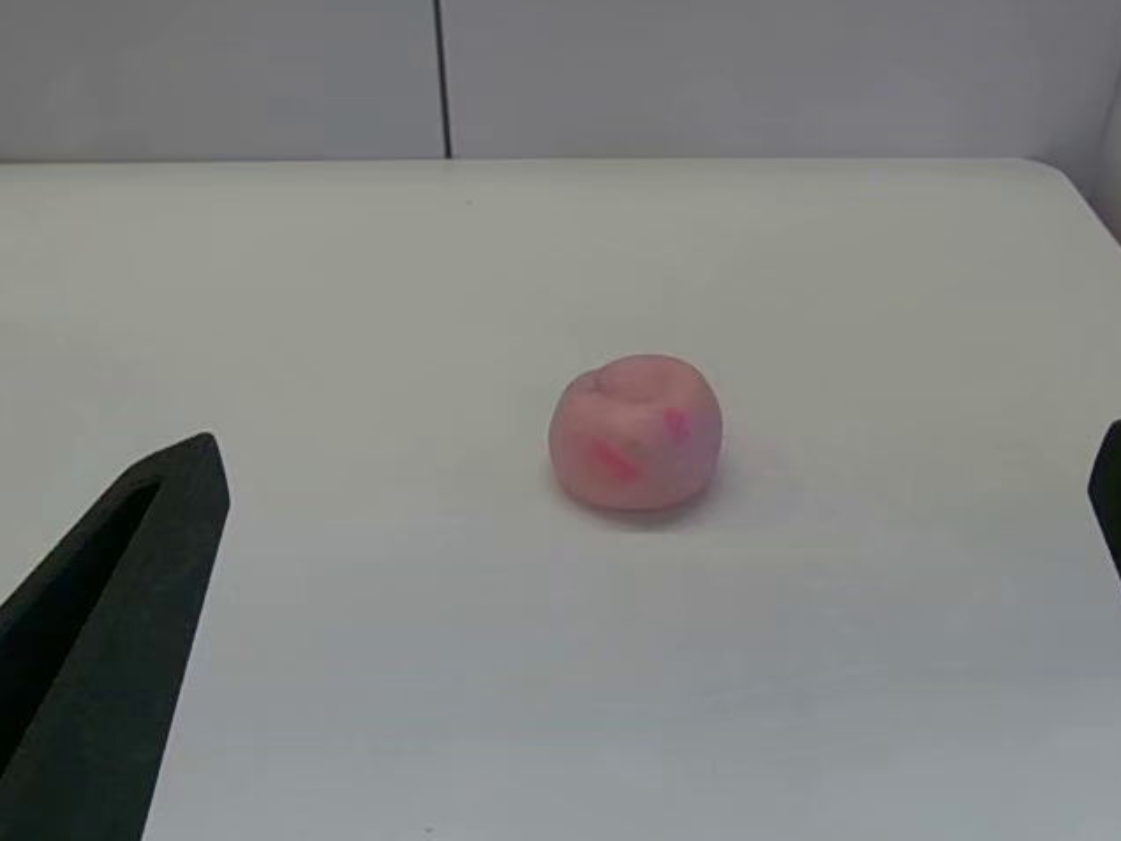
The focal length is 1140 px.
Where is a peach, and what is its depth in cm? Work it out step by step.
Position in the image: (635, 434)
Endpoints: (549, 437), (721, 437)
Size in pixels = 721 - 549 = 172 px
Real size ~ 6.1 cm
Distance = focal length * real size / size in pixels = 1140 * 6.1 / 172 = 40.4 cm
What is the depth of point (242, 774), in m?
0.333
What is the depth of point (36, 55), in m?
0.645
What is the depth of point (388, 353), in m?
0.510
